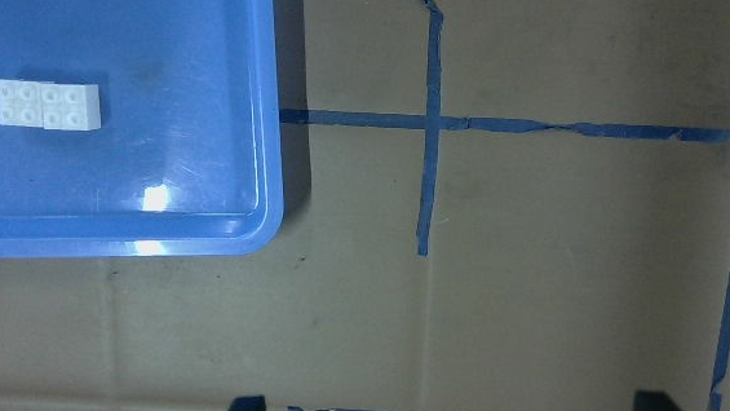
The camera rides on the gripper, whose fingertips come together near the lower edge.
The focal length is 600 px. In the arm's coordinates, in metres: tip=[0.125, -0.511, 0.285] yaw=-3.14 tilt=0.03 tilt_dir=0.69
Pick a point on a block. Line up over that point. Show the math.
Block: pixel (18, 96)
Where the gripper would land: (427, 216)
Offset right in the picture ≈ -0.285 m
Offset up in the picture ≈ 0.095 m
Picture right, in the arm's axes = (cos(yaw), sin(yaw)) = (cos(-3.14), sin(-3.14)) = (-1.000, -0.002)
Picture up, in the arm's axes = (-sin(yaw), cos(yaw)) = (0.002, -1.000)
Move = offset right × picture right + offset up × picture up = -0.285 × (-1.000, -0.002) + 0.095 × (0.002, -1.000) = (0.285, -0.094) m
New position = tip + move = (0.125, -0.511) + (0.285, -0.094) = (0.410, -0.605) m
Length of the move = √(0.285² + (-0.094)²) = 0.300 m
Lined up to begin with (within 0.02 m)? 0.300 ≥ 0.02, so no
